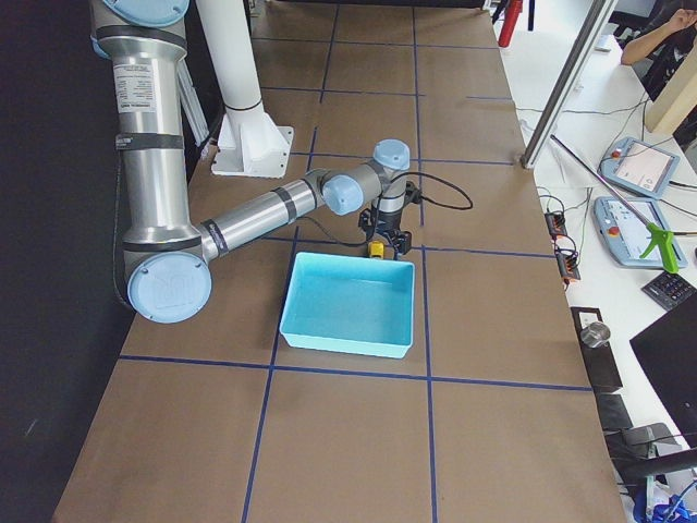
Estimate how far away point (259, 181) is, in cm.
140.1
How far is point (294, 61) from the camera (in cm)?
185.0
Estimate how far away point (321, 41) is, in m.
1.950
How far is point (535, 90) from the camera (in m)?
1.895
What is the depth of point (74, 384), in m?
1.025
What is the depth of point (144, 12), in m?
0.516
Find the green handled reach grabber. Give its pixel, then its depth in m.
(664, 238), 1.233 m
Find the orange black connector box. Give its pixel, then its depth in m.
(555, 221), 1.383 m
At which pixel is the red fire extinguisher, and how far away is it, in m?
(512, 15), 2.005 m
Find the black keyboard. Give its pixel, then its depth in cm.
(669, 289), 126.2 cm
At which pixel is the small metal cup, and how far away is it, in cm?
(596, 333), 108.9 cm
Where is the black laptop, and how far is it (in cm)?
(667, 349), 89.6 cm
